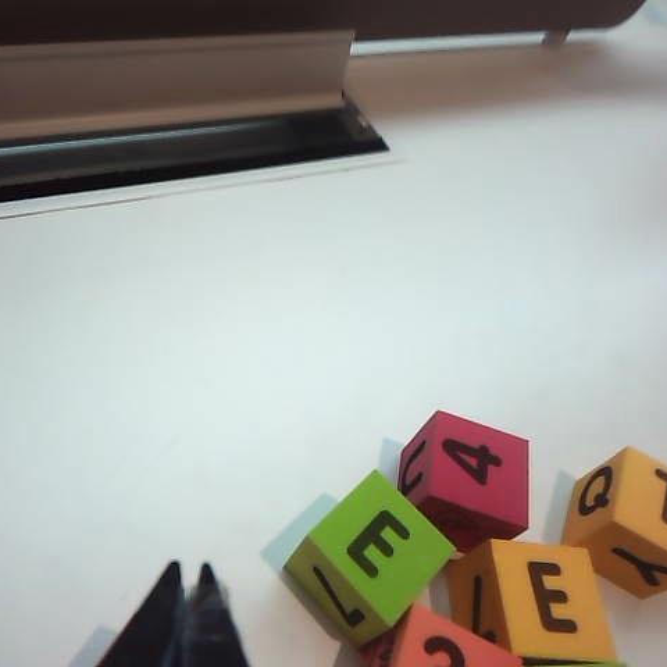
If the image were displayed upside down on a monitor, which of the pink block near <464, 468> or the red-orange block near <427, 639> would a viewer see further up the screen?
the red-orange block

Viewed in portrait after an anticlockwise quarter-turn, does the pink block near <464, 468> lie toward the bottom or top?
top

